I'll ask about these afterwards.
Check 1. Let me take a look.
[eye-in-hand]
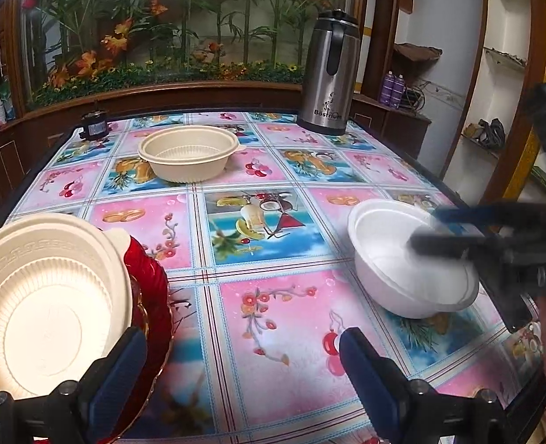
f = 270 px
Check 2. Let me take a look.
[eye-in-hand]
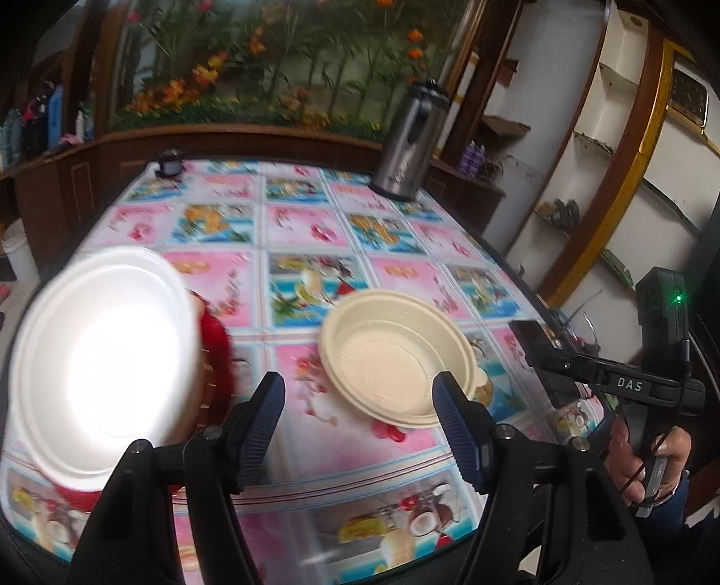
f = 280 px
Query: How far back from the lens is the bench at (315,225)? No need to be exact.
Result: 44 centimetres
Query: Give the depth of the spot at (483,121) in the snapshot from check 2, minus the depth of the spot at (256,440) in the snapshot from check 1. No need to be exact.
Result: 117 centimetres
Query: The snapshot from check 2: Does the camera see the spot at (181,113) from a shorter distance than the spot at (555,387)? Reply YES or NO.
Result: NO
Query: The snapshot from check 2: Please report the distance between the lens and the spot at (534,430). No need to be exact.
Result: 25 centimetres
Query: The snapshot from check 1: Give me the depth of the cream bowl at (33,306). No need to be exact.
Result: 14 centimetres
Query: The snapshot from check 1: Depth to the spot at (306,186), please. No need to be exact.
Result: 40 centimetres
